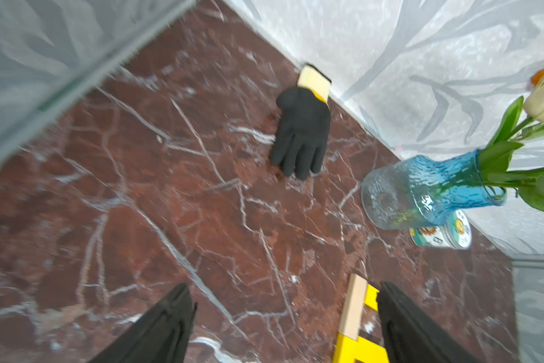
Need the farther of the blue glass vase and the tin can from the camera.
The tin can
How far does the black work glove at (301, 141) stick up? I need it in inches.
1.9 in
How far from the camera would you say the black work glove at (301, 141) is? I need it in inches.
15.0 in
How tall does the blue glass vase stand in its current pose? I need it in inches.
7.6 in
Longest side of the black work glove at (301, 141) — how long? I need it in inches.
6.6 in
